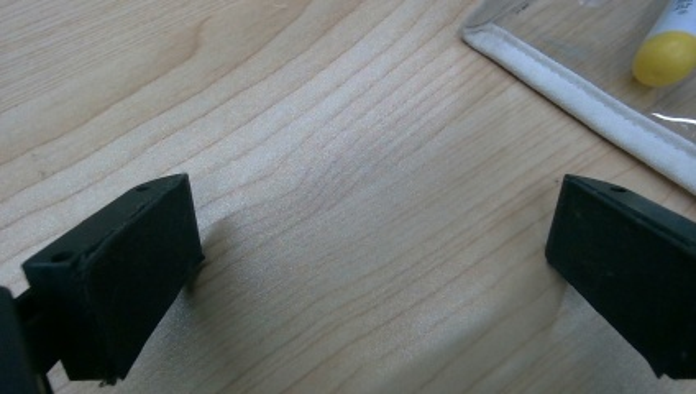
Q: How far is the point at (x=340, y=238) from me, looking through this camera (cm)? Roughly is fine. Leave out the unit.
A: 10
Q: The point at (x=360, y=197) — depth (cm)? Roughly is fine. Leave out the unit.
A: 10
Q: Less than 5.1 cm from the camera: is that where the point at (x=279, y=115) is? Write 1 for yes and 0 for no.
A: 0
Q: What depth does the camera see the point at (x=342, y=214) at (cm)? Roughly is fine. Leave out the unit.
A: 10
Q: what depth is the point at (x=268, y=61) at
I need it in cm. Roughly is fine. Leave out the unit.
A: 12
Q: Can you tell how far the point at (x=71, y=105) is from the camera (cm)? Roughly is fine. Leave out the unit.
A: 11
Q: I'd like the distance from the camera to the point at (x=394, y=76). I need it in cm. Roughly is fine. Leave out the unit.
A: 12
